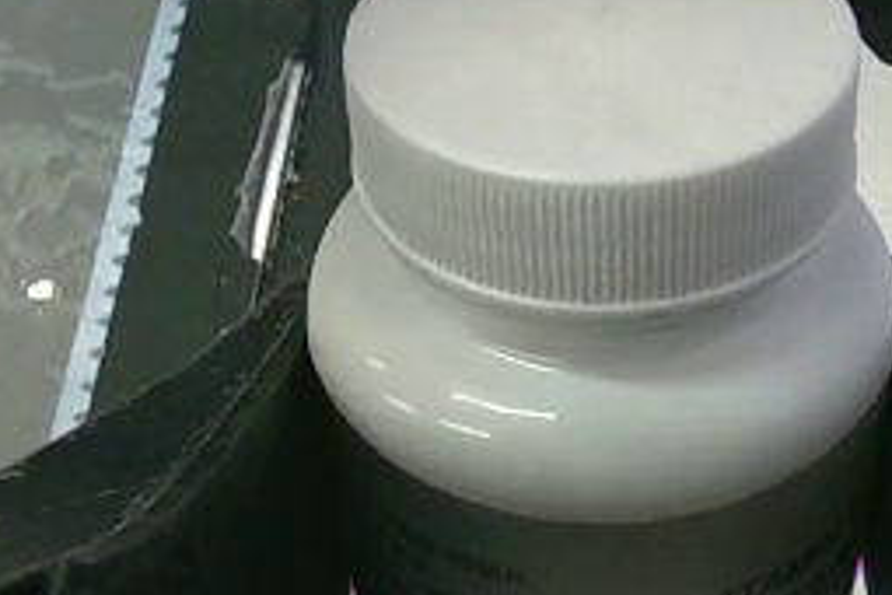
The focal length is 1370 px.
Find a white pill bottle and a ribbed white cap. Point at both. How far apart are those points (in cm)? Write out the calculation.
White pill bottle: at (603, 278), depth ≈ 8.9 cm
Ribbed white cap: at (603, 99), depth ≈ 9.2 cm
Difference across the image ≈ 1.2 cm
Depth difference = 9.2 − 8.9 = 0.3 cm
Distance = √(difference across the image² + depth difference²) = √(1.2² + 0.3²) = 1.2 cm
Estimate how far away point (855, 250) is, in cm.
10.7
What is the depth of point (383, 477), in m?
0.103
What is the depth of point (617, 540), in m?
0.097
